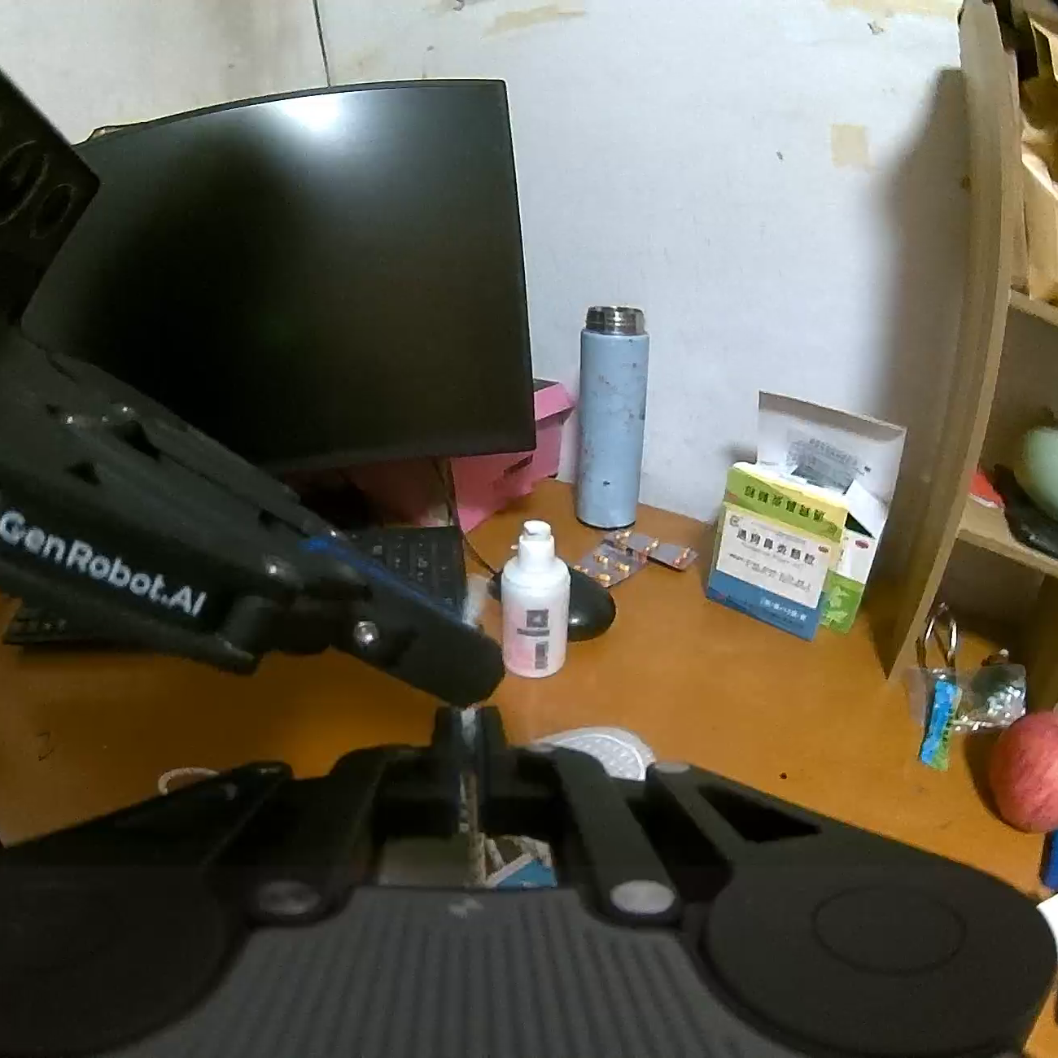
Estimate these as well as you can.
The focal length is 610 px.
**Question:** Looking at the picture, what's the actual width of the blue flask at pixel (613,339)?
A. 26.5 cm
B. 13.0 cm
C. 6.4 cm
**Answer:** C

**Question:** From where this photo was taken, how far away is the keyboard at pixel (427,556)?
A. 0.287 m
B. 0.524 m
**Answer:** B

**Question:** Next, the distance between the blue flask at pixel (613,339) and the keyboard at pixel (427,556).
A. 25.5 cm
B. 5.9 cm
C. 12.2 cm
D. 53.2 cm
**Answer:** A

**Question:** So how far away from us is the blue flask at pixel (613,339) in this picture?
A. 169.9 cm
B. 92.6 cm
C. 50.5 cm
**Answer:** C

